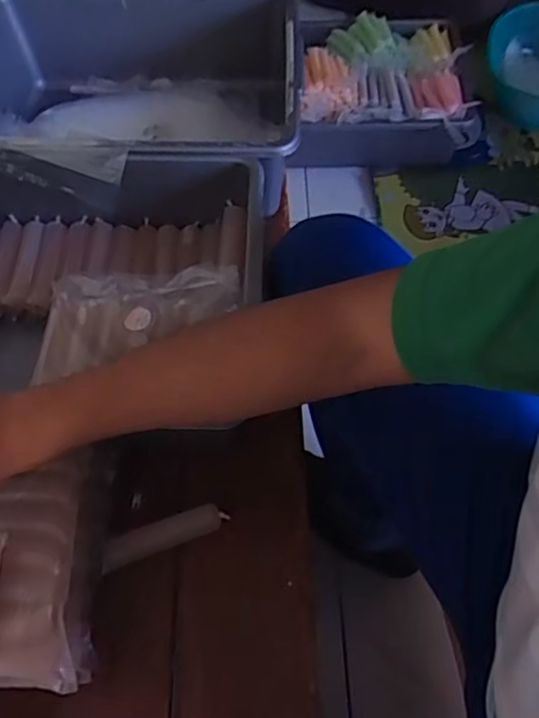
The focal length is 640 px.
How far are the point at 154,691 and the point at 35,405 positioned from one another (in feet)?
0.844

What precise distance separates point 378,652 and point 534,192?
2.794ft

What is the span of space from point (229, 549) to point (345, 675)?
34.8cm

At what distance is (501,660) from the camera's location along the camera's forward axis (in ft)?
1.363

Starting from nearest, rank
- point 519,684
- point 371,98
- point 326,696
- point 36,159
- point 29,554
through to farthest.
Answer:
point 519,684, point 29,554, point 36,159, point 326,696, point 371,98

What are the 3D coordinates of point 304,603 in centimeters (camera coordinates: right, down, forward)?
(3.0, 21.1, 55.1)

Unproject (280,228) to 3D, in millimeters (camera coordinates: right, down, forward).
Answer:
(14, -156, 767)

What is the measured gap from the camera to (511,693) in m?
0.391

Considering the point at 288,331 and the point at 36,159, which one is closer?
the point at 288,331

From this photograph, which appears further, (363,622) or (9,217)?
(363,622)

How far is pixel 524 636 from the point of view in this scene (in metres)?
0.368

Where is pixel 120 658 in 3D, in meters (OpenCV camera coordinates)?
(-0.123, 0.247, 0.529)

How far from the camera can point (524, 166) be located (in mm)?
1230

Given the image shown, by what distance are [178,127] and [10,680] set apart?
63.7 centimetres

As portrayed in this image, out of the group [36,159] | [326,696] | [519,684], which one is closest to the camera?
[519,684]

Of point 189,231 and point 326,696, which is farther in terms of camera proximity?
point 326,696

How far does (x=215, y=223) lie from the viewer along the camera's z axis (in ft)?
2.292

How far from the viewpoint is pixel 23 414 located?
0.440 m

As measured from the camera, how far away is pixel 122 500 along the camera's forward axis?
1.958 feet

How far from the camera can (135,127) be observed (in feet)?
2.644

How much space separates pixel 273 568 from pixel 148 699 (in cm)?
14.3

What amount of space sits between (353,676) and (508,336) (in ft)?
1.972

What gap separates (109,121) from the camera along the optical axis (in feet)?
2.630
